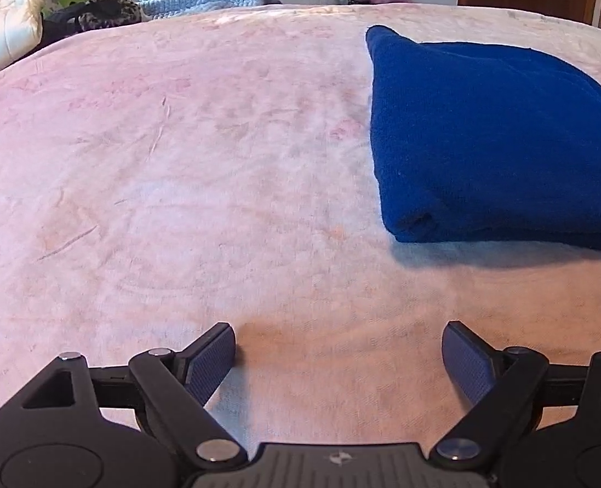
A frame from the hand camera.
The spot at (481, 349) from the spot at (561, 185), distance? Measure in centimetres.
11.5 cm

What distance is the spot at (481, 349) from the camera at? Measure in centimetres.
10.8 cm

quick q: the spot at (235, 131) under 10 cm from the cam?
No

